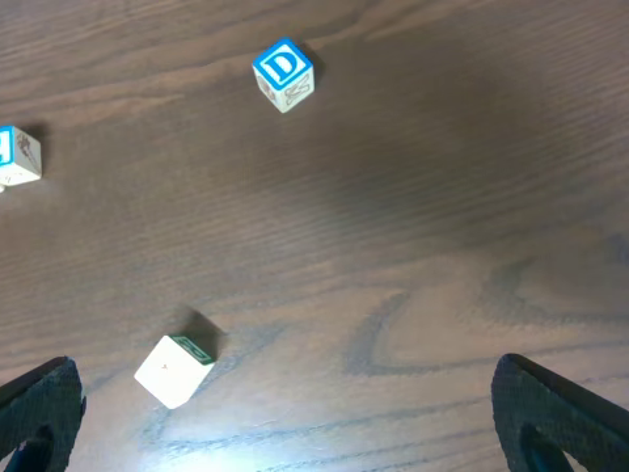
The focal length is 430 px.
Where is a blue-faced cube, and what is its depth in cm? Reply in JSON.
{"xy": [5, 159], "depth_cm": 28.4}
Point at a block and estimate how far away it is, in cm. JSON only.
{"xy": [282, 67], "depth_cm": 27.6}
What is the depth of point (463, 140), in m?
0.282
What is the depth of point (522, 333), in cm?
25.4
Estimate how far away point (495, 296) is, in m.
0.260
